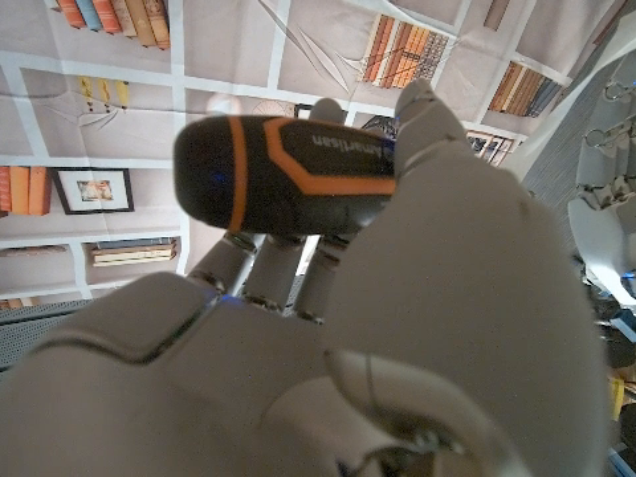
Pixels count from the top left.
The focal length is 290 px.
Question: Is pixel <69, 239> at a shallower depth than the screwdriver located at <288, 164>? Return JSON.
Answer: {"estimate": false}

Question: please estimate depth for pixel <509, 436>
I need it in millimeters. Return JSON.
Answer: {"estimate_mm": 40}

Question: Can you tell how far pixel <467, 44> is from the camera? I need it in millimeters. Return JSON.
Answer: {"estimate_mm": 615}

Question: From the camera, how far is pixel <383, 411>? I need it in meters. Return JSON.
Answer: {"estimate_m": 0.046}

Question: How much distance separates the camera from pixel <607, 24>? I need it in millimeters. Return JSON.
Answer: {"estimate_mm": 740}

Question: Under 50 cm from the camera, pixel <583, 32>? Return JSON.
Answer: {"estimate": false}

